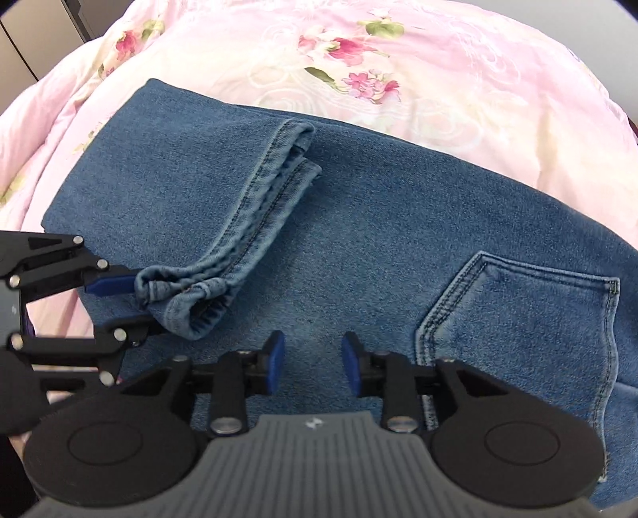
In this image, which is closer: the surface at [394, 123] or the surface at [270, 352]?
surface at [270, 352]
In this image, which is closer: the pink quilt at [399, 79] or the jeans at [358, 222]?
jeans
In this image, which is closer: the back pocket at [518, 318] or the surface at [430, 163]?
back pocket at [518, 318]
